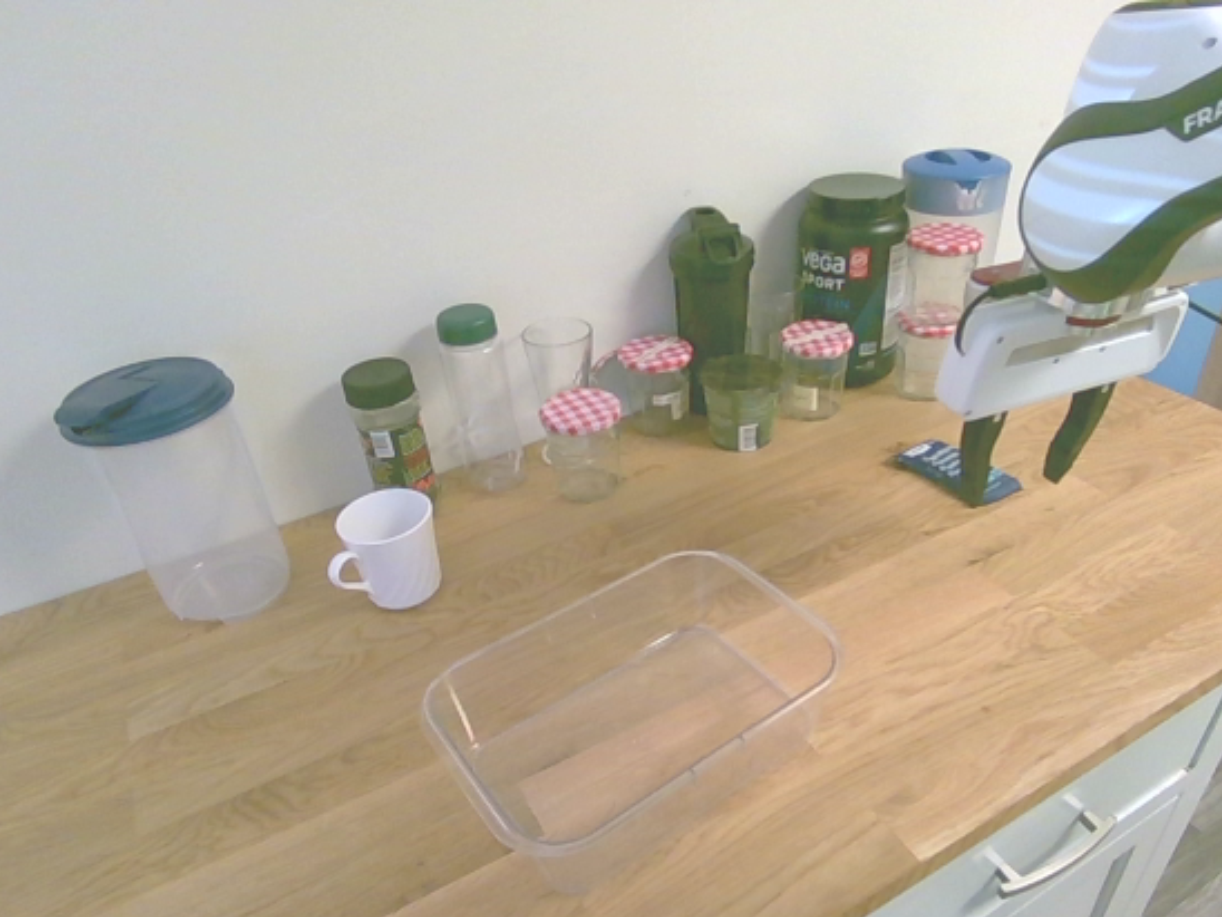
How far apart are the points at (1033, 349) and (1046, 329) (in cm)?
1.6
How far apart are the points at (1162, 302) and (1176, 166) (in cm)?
24.5
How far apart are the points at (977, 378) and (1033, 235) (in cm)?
14.0
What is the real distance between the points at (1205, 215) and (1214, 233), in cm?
4.5
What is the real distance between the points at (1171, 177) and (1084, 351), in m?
0.238
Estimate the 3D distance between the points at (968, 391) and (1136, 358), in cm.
15.7
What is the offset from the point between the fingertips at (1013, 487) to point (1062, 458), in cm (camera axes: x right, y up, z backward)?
3.8, 2.4, 0.5
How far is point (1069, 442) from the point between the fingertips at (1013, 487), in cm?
5.5
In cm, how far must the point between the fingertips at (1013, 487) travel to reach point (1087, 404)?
8.5
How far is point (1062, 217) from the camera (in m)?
0.450
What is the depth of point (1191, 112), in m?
0.390
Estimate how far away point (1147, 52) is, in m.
0.491
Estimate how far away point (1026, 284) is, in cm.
58.4
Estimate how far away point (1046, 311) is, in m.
0.591
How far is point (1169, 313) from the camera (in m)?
0.638
